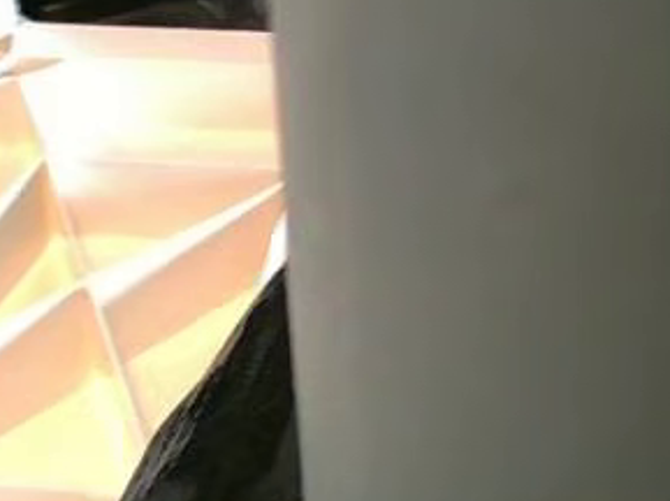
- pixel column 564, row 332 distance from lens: 0.048 metres
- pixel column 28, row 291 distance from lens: 0.357 metres
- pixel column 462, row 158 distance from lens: 0.046 metres
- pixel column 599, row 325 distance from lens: 0.047 metres
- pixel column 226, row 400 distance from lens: 0.076 metres
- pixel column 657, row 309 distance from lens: 0.046 metres
